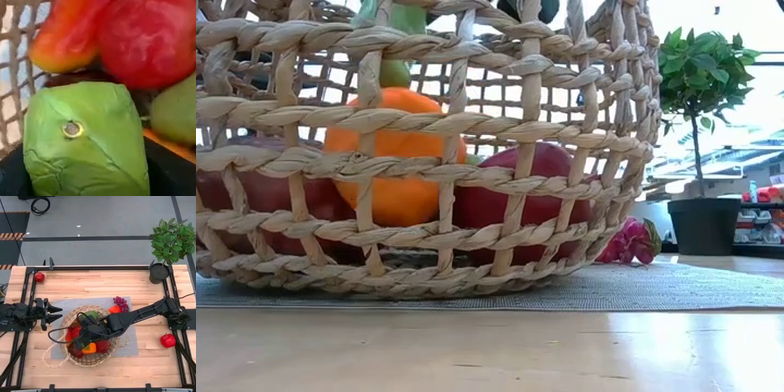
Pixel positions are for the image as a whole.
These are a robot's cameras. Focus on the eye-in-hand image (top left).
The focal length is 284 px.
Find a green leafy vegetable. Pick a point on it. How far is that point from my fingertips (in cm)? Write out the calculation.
Where the fingertips would meet: pixel (89, 141), depth ≈ 10.9 cm
Green leafy vegetable: pixel (84, 150), depth ≈ 7.1 cm
Ahead = object depth - fingertip depth = 7.1 - 10.9 = -3.8 cm
Right of the fingertips ≈ -0.5 cm
Down from the fingertips ≈ -0.4 cm
Straight-line distance = sqrt(ahead^2 + right^2 + down^2) = sqrt((-3.8)^2 + (-0.5)^2 + (-0.4)^2) = 3.9 cm
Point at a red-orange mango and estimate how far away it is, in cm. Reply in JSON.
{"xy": [69, 14], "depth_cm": 23.0}
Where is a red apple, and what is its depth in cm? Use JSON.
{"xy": [153, 37], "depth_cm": 18.7}
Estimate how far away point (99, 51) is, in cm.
22.3
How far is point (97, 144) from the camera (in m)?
0.071
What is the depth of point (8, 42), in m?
0.240
